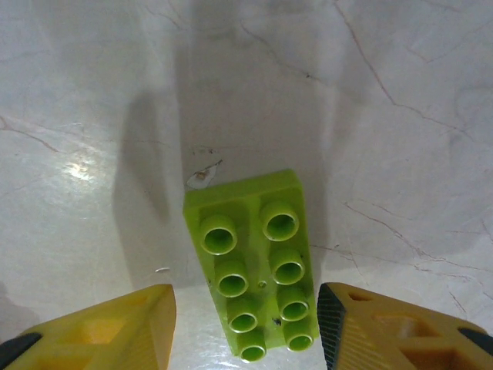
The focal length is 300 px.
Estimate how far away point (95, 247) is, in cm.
9.1
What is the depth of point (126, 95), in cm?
7.2
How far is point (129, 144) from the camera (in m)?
0.08
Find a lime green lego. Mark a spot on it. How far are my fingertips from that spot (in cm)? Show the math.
Where the fingertips would meet: at (247, 300), depth ≈ 9.3 cm
Lime green lego: at (247, 223), depth ≈ 8.1 cm
Ahead = object depth − fingertip depth = 8.1 − 9.3 = -1.2 cm
Right of the fingertips ≈ 0.0 cm
Down from the fingertips ≈ -2.5 cm
Total distance = √(ahead² + right² + down²) = √((-1.2)² + 0.0² + (-2.5)²) = 2.8 cm
